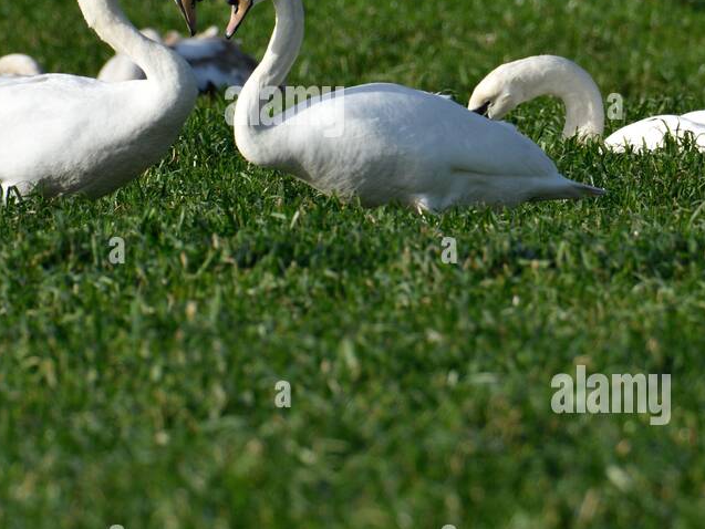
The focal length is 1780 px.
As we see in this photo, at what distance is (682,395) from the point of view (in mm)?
5117

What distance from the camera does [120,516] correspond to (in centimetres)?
453

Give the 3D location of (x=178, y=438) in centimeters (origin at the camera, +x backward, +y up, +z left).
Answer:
(-487, -47, 47)

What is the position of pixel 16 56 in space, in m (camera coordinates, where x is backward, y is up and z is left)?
(-8.84, 1.04, 1.69)

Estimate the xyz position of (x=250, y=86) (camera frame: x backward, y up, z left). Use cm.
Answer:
(-669, 67, 39)

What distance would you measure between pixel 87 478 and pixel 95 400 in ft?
1.54

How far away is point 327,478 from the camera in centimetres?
466

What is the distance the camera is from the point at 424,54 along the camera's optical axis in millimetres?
10461

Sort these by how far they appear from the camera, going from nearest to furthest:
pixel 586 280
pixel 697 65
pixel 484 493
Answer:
pixel 484 493 < pixel 586 280 < pixel 697 65

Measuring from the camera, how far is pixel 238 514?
14.8 feet

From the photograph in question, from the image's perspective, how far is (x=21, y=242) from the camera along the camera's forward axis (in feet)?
20.1

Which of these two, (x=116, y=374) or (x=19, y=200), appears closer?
(x=116, y=374)

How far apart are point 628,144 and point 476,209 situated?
4.01 feet

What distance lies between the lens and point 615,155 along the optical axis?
7.48m

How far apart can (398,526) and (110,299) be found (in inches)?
65.3

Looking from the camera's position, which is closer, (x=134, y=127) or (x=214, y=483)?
(x=214, y=483)

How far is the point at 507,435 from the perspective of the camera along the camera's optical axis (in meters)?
4.84

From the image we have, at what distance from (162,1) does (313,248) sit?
6190mm

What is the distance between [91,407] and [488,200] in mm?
2245

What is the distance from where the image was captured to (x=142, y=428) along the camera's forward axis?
493cm

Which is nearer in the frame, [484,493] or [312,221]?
[484,493]

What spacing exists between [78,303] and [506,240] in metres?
1.46

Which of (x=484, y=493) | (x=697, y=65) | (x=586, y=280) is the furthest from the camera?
(x=697, y=65)
